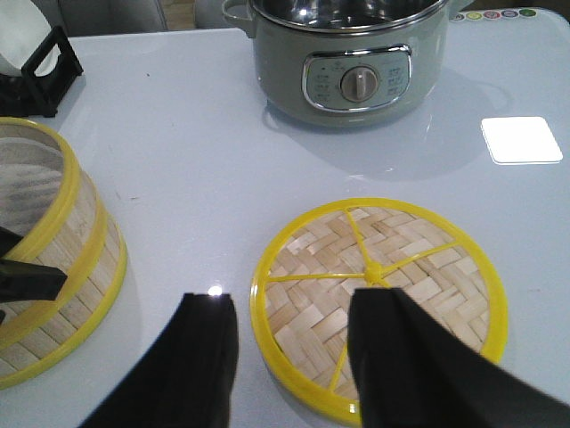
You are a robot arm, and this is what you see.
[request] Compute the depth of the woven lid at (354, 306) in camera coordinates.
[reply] I'd estimate 10 cm.
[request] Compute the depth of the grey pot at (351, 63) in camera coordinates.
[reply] I'd estimate 46 cm.
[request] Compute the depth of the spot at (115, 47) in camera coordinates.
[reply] I'd estimate 74 cm.
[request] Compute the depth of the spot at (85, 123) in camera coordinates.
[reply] I'd estimate 61 cm.
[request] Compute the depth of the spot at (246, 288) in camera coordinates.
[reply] I'd estimate 42 cm.
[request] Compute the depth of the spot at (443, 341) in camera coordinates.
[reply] I'd estimate 8 cm.
